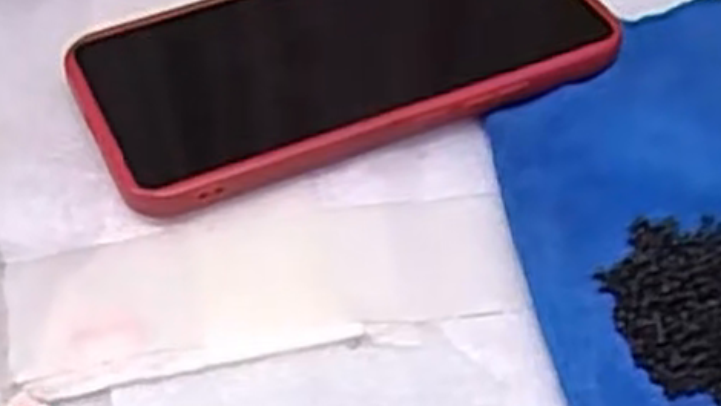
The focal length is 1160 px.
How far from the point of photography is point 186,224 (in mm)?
328

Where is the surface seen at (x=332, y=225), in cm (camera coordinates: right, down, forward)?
(-0.8, 0.7, 33.2)

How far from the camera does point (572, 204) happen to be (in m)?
0.334

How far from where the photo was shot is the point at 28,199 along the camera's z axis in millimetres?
337

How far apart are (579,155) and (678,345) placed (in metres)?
0.067

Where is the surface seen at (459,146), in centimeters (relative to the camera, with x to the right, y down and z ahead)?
(3.0, -1.7, 35.4)

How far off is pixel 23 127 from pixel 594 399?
0.188m

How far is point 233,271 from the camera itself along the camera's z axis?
31.9 centimetres

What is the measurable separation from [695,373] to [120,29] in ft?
0.659

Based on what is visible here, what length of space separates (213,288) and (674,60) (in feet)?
0.543

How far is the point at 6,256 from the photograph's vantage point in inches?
12.86

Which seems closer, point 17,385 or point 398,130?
point 17,385

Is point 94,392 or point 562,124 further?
point 562,124

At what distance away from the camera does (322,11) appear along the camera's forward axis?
386mm

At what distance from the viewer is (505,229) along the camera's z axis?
0.332 metres

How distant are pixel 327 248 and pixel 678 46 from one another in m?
0.137

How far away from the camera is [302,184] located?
33.9cm

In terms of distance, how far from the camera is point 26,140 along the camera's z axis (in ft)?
1.153

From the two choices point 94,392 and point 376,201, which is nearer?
point 94,392

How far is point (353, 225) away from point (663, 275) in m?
0.085

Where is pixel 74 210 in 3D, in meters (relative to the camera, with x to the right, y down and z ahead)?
(-0.083, 0.002, 0.333)
